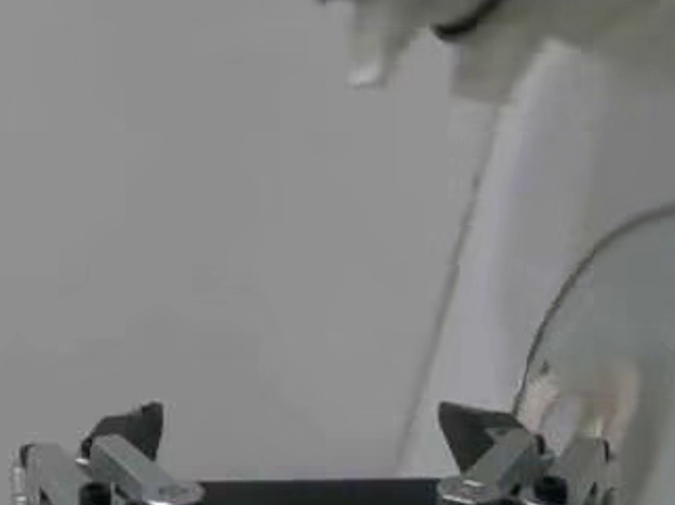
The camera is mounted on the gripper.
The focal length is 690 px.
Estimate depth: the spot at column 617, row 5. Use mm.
309
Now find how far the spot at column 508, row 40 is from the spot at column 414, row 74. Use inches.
14.3
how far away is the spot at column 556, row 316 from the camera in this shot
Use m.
0.496
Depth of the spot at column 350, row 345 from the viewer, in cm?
72.2
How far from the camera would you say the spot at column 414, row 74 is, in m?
0.683
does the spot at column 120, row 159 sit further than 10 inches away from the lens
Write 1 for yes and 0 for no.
1
